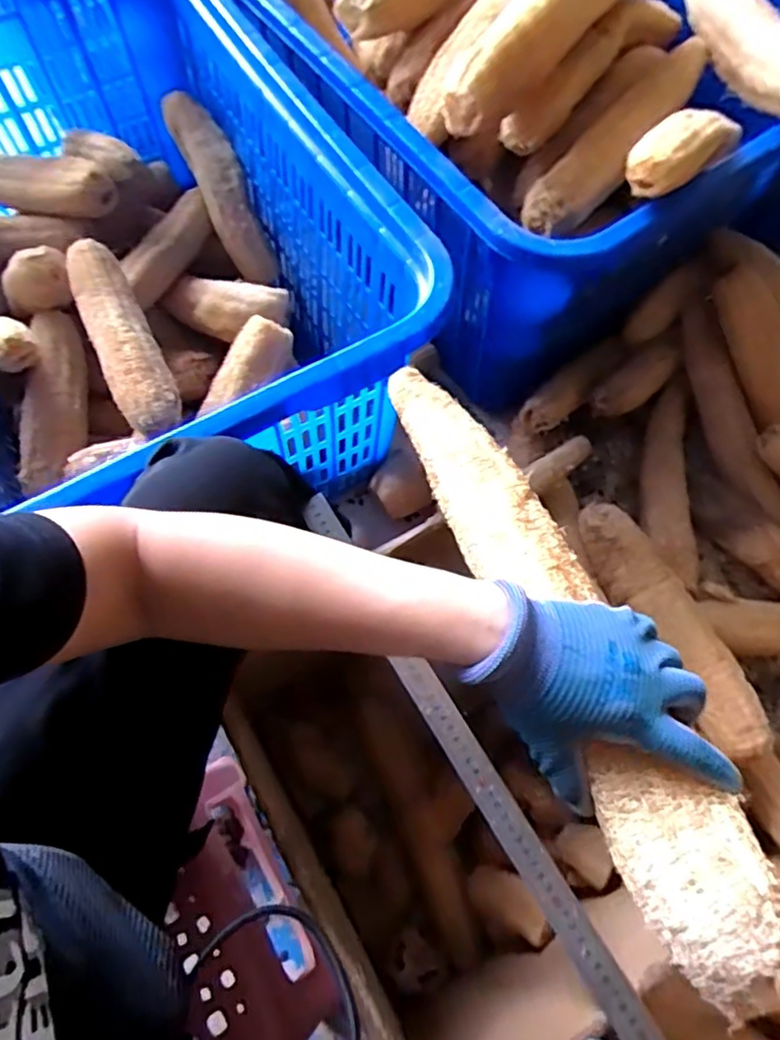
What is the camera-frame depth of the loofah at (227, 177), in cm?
93.5
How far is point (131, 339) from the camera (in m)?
0.754
